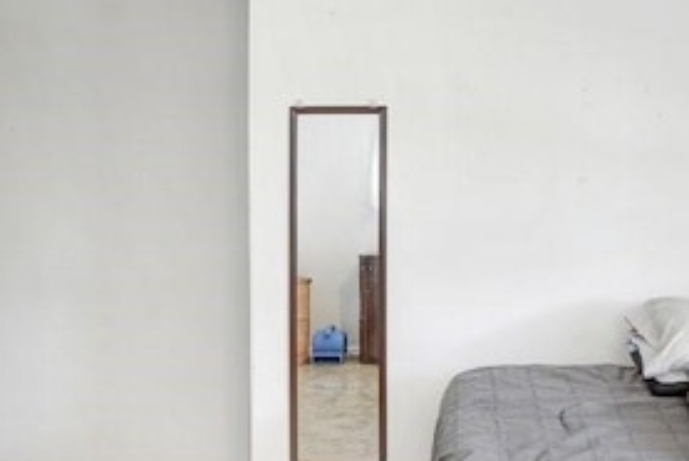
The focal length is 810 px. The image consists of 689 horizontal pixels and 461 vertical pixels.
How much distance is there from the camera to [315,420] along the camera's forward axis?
3001 mm

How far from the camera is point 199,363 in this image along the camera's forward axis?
3923 millimetres

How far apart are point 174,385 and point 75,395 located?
46cm

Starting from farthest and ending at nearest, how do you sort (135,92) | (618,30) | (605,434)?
(135,92) → (618,30) → (605,434)

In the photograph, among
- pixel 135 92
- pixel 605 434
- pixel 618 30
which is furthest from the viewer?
pixel 135 92

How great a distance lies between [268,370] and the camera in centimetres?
302

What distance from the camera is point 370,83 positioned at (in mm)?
2898

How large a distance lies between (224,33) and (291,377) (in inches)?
66.2

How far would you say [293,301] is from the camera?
9.77ft

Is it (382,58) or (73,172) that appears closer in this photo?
(382,58)

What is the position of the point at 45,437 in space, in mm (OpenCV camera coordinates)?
(-1339, 942, 4065)

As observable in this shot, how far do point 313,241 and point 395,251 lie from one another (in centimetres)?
29

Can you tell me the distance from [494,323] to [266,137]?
1.05 meters

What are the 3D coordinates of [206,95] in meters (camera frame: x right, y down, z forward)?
(-0.61, -0.63, 3.84)

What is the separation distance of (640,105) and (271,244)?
141 centimetres

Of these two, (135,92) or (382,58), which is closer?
(382,58)

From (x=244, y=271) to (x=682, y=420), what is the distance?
2.21 m

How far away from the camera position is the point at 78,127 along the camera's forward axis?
3.97 meters

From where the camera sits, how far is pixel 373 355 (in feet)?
9.64

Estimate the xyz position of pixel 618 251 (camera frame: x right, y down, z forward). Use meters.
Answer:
(0.98, 0.08, 2.78)

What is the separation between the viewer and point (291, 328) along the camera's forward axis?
2986 mm

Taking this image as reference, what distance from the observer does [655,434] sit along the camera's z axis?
2081 millimetres

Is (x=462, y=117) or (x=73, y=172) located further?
(x=73, y=172)
